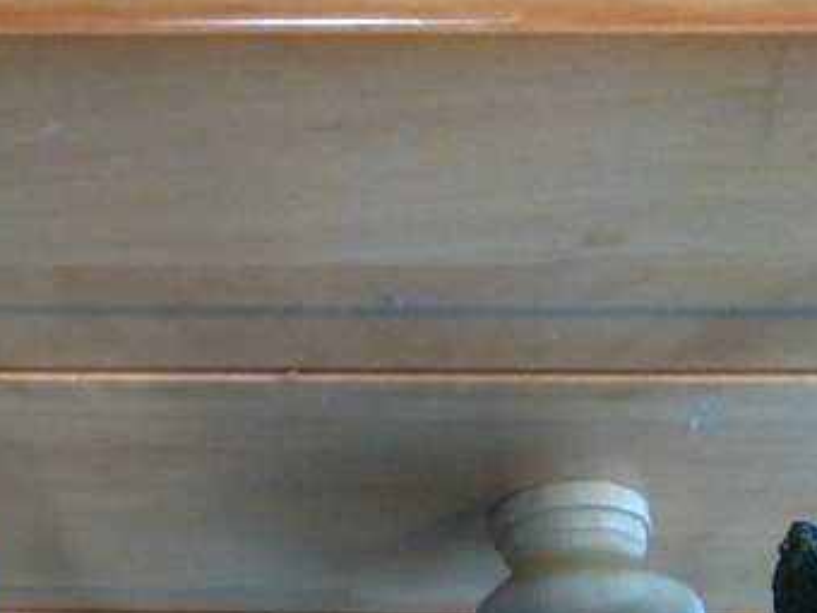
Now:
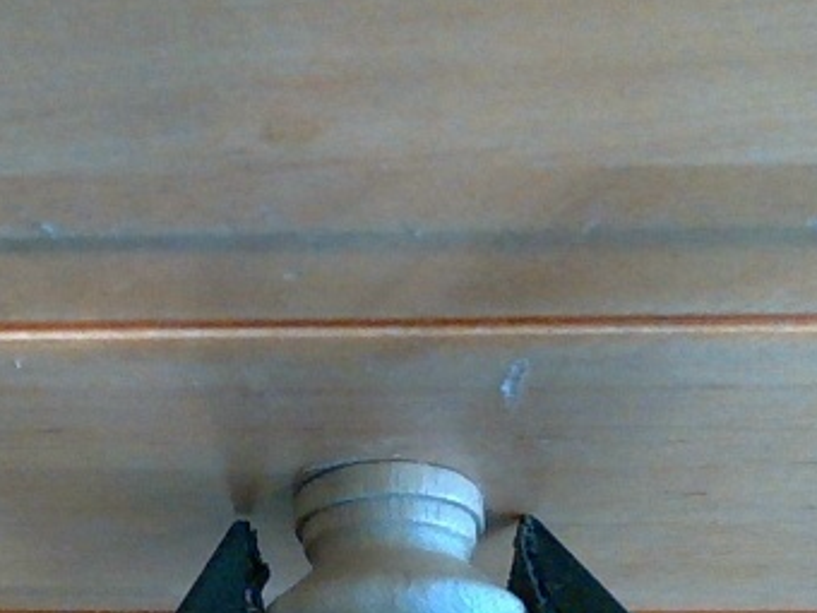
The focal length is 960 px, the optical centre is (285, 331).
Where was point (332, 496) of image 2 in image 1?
moved
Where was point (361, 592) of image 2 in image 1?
moved
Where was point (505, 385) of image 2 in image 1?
moved
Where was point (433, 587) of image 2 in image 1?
moved
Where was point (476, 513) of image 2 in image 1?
moved
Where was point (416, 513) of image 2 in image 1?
moved
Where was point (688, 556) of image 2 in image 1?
out of view
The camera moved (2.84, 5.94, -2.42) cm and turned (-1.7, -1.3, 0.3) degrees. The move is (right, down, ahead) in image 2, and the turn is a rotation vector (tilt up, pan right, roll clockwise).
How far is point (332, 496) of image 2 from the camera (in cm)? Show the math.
In image 1: it moved, so can't triangulate
Depth: about 8.6 cm
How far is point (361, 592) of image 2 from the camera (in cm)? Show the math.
In image 1: it moved, so can't triangulate
Depth: about 7.8 cm
